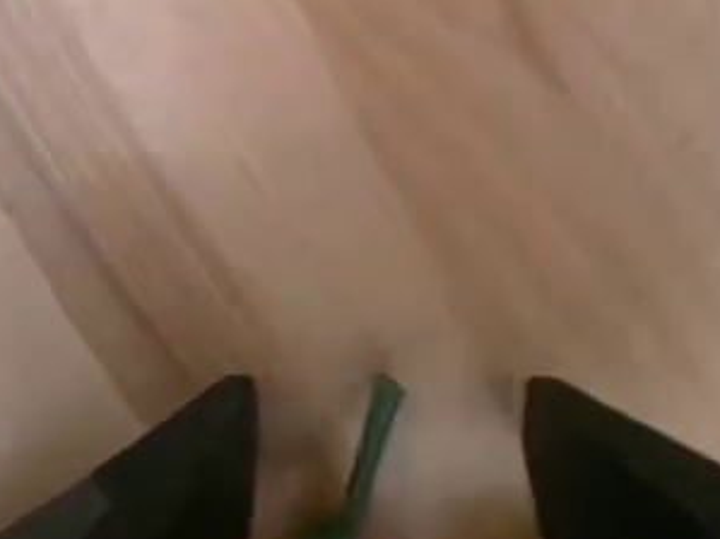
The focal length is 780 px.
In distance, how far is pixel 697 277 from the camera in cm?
10.8

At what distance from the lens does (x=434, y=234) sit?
0.344 feet

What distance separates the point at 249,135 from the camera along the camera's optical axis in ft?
0.331

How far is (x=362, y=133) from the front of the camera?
0.102 m

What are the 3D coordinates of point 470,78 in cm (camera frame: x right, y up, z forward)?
(1.4, 2.4, 10.1)

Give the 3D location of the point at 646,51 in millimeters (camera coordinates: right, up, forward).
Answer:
(36, 28, 101)

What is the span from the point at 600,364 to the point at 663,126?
3.3 cm

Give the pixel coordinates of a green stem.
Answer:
[355,494]

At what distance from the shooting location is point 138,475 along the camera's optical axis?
7.5 cm

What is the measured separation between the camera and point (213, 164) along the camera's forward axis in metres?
0.101

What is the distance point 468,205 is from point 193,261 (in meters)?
0.037

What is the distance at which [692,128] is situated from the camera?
0.104 m

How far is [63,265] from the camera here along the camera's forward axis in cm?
10.3

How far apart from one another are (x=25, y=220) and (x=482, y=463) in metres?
0.072

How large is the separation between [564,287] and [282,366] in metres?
0.040
